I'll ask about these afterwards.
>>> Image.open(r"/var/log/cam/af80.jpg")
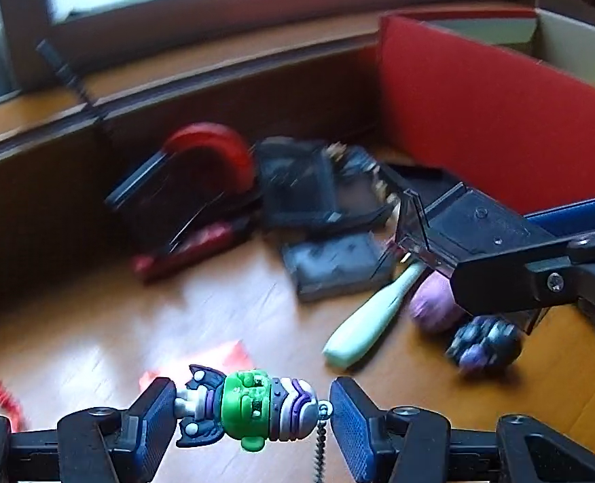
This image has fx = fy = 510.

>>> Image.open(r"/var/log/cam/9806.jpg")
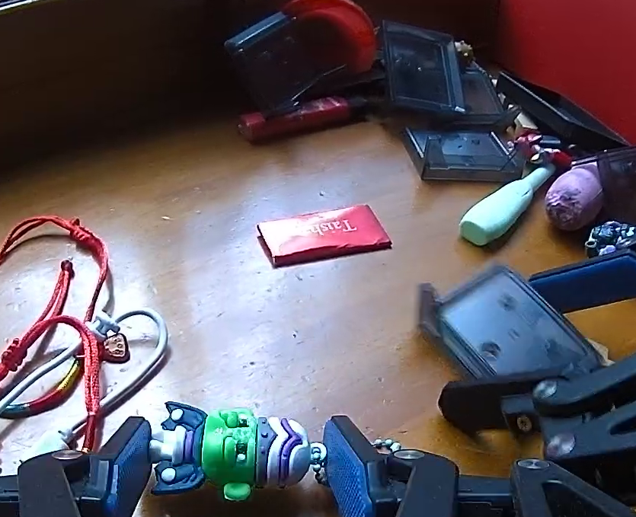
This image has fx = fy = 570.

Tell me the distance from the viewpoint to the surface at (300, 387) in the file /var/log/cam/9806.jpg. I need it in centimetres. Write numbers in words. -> Twenty centimetres.
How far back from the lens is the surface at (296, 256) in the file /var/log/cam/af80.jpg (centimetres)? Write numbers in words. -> Thirty-two centimetres.
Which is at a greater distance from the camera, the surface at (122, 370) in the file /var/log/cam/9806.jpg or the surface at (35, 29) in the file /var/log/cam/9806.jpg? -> The surface at (35, 29) in the file /var/log/cam/9806.jpg.
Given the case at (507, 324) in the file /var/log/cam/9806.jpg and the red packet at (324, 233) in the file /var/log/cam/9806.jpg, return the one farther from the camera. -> The red packet.
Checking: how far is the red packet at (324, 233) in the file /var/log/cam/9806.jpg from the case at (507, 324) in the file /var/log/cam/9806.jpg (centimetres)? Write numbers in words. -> Nine centimetres.
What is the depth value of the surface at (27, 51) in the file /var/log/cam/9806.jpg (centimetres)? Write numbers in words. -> Twenty-seven centimetres.
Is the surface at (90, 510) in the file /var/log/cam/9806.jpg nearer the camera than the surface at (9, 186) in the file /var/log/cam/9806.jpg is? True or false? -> True.
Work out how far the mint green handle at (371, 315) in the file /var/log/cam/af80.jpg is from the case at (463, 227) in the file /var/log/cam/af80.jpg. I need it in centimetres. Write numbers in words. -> Ten centimetres.
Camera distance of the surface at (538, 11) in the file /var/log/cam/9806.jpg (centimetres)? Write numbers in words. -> Forty centimetres.
